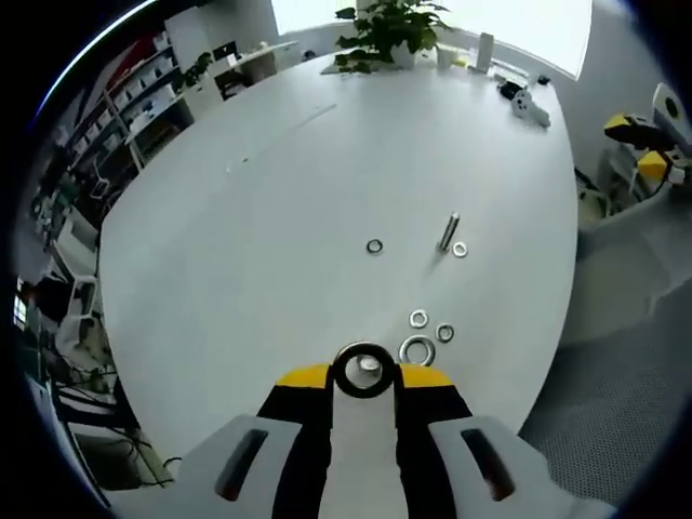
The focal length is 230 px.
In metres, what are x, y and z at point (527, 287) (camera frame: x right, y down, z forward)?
(0.202, 0.029, 0.224)

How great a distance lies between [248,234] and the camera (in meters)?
0.291

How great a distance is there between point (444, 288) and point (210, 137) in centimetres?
70.2

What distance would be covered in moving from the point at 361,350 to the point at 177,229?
1.328ft

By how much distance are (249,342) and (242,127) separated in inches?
21.58

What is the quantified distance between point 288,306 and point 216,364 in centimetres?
11.9

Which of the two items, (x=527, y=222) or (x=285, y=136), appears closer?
(x=527, y=222)

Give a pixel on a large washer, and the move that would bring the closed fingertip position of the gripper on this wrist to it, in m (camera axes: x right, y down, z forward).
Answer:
(416, 350), offset (0.057, 0.035, 0.084)

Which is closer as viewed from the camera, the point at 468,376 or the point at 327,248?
the point at 468,376

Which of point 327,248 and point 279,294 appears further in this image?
point 327,248

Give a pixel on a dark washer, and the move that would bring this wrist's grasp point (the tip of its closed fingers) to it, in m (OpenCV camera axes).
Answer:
(338, 373), offset (-0.010, 0.012, -0.006)

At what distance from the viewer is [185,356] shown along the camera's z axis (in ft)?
0.708

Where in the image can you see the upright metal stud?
[370, 366]

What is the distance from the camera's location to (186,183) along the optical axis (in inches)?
15.18

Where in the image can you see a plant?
(389,27)

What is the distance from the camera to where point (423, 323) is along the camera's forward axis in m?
0.220

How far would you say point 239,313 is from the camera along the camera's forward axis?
24.0 centimetres

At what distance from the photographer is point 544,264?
0.234 metres

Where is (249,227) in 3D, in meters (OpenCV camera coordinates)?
(-0.160, -0.051, 0.297)

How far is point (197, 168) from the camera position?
407 mm

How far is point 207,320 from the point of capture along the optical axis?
23.7 cm
